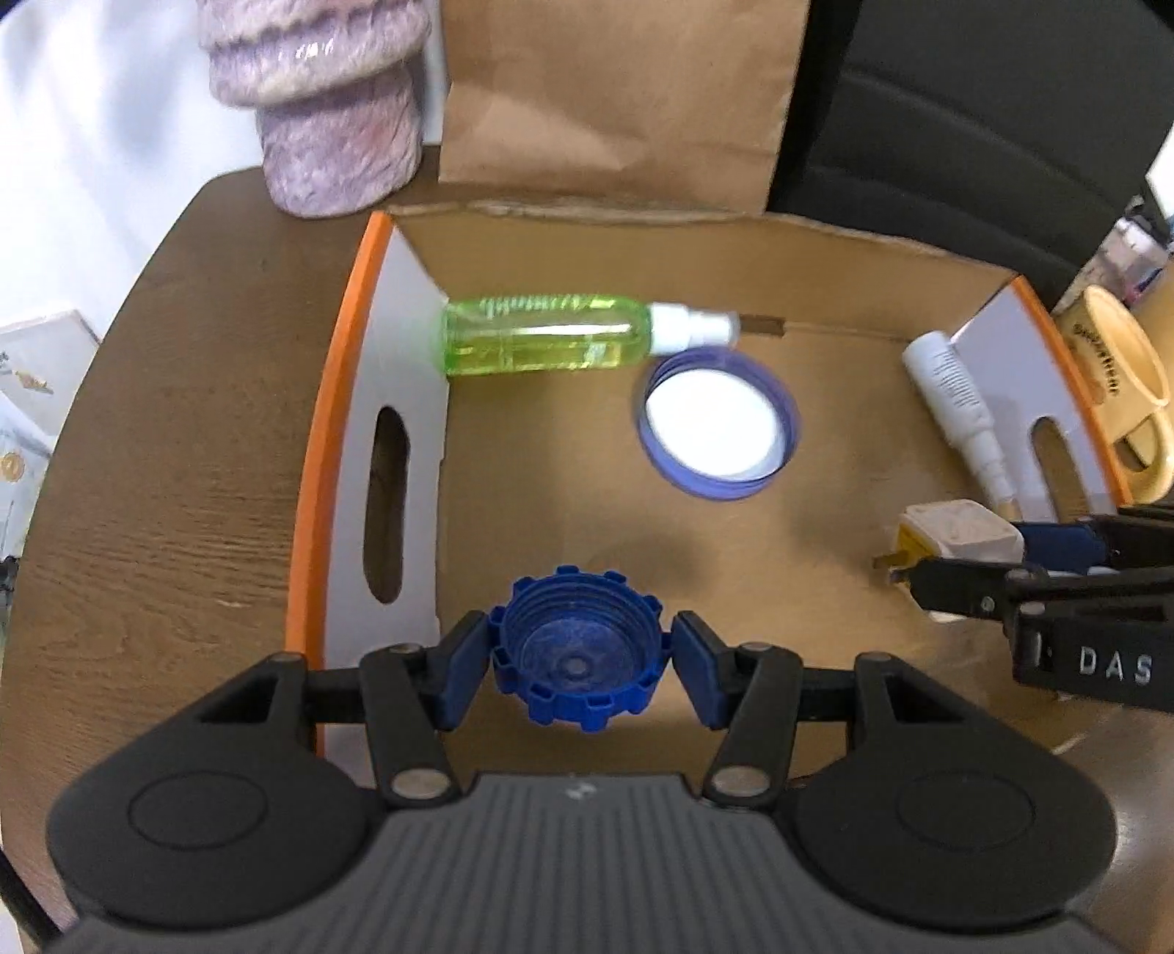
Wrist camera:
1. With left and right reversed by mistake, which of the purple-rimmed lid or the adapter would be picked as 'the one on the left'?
The adapter.
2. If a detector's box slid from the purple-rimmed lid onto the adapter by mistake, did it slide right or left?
Right.
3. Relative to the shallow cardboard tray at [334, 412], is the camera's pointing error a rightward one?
Yes.
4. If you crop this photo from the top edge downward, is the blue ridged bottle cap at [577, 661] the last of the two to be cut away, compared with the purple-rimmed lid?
Yes.
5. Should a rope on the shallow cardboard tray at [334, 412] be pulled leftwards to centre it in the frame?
No.
